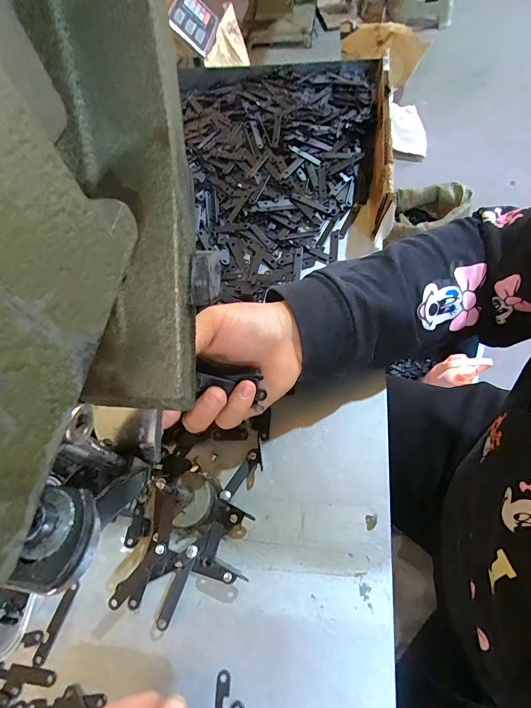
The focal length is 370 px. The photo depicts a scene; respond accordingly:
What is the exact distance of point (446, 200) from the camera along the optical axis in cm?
122.8

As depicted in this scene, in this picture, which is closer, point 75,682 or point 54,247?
point 54,247

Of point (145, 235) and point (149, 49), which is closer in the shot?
point (149, 49)

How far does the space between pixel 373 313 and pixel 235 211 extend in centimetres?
23.7

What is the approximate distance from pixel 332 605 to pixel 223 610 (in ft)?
0.245

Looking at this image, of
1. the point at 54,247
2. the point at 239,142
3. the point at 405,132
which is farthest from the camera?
the point at 405,132

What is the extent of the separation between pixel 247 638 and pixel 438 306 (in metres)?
0.274

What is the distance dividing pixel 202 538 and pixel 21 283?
0.252m

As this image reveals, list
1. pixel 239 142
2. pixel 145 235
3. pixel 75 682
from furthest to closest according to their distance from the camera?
pixel 239 142 > pixel 75 682 > pixel 145 235

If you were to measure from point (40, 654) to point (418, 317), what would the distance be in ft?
1.189

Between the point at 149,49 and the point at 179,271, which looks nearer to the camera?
the point at 149,49

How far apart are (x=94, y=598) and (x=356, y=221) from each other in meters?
0.428

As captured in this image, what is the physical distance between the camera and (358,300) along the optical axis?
274 mm

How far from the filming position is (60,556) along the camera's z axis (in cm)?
9.8

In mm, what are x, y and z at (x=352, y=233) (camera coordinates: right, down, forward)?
(98, -136, 417)

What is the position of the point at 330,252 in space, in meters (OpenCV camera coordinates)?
(0.070, -0.109, 0.402)

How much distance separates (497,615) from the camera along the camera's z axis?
283 millimetres

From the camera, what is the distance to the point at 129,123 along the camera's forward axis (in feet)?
0.395

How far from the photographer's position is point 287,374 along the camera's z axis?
26.8cm

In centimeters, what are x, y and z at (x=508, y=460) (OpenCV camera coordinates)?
(18.7, 8.2, 28.7)

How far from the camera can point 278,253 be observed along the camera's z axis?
0.407 metres

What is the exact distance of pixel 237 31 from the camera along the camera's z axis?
1.614m

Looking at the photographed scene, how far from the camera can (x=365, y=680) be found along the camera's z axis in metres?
0.232
